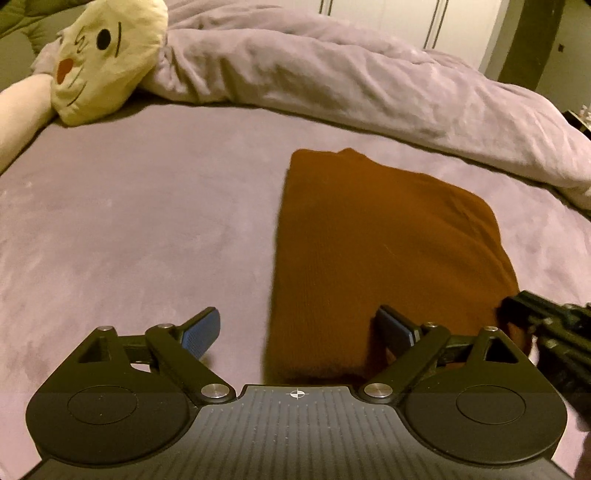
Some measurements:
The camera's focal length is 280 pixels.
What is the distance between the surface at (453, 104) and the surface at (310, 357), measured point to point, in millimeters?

480 millimetres

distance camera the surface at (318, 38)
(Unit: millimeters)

480 millimetres

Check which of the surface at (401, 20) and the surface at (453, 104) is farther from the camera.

the surface at (401, 20)

